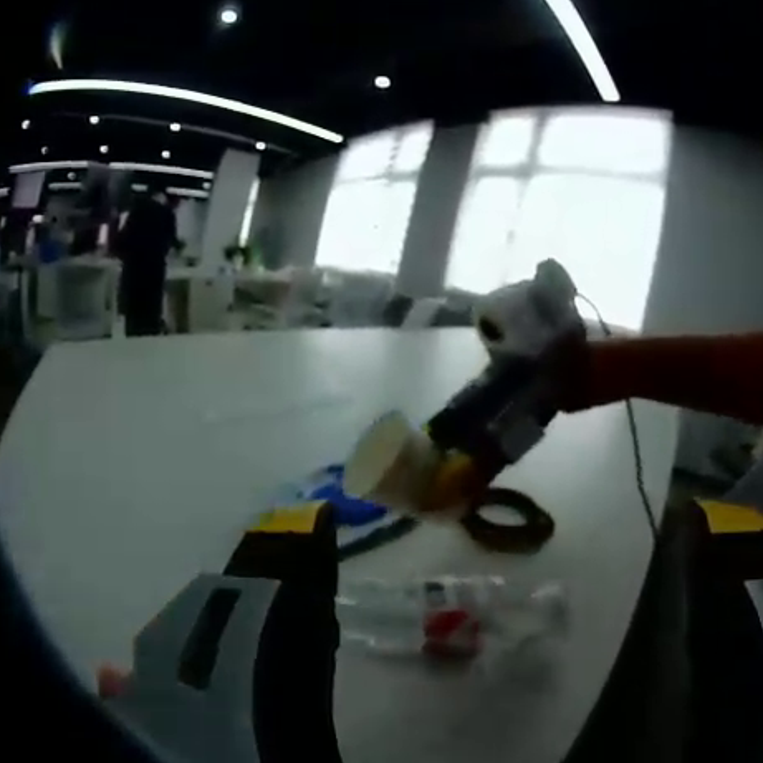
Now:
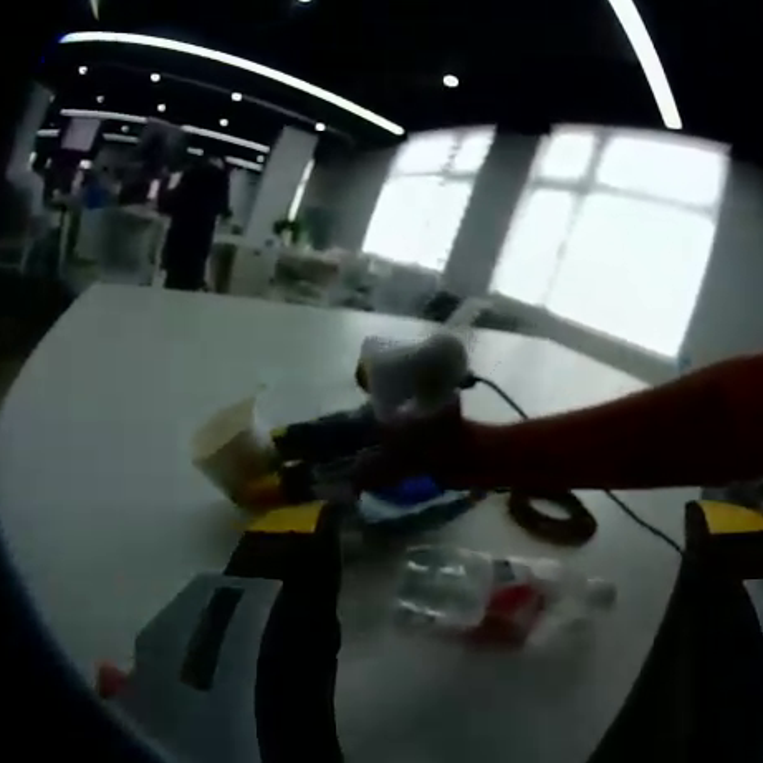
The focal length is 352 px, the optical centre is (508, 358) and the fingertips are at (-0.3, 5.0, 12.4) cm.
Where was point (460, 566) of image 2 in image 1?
[399, 591]
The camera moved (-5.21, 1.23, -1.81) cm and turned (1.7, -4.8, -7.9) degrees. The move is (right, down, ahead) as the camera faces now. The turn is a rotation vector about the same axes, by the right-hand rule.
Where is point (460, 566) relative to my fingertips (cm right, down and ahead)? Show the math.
Match in image 1: (399, 591)
Lens distortion: too large to triangulate
Depth ≈ 22.0 cm
Right of the camera ≈ -3.4 cm
Down from the camera ≈ 15.0 cm
Offset = (right, down, depth) - fingertips = (-3.4, 15.0, 22.0) - (-0.3, 5.0, 12.4) = (-3.1, 10.0, 9.6) cm
Between the fingers? no
